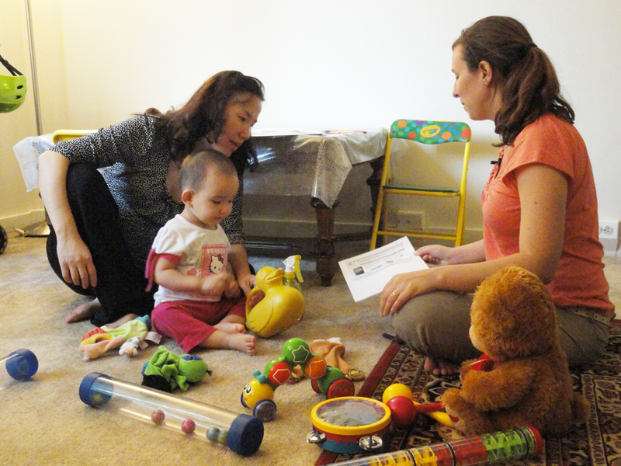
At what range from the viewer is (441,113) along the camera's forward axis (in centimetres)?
247

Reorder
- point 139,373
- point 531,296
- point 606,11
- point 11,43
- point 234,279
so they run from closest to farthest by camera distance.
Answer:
point 531,296 → point 139,373 → point 234,279 → point 606,11 → point 11,43

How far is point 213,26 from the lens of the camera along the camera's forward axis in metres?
2.72

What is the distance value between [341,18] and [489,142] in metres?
0.93

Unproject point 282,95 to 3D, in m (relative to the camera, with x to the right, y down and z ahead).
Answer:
(-0.14, -0.71, 2.68)

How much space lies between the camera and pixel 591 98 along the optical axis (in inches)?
89.6

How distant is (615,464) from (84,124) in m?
3.06

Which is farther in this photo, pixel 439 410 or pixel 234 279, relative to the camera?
pixel 234 279

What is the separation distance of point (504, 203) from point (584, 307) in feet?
0.91

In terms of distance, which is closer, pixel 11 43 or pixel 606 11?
pixel 606 11

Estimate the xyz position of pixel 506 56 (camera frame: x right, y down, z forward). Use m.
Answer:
(0.38, -0.34, 1.01)

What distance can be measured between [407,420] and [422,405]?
0.05 m

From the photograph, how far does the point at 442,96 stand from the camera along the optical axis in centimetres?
245

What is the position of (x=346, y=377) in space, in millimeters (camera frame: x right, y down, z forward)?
(72, 289, 1045)

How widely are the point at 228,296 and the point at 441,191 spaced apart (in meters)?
1.11

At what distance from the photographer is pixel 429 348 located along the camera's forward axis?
1110mm

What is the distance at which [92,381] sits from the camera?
39.4 inches

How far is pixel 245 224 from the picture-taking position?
9.26ft

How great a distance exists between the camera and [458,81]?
43.3 inches

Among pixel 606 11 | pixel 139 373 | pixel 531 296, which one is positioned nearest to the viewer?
pixel 531 296

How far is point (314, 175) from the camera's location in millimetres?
1832

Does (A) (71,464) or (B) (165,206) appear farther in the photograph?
(B) (165,206)

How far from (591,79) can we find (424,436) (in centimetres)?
200
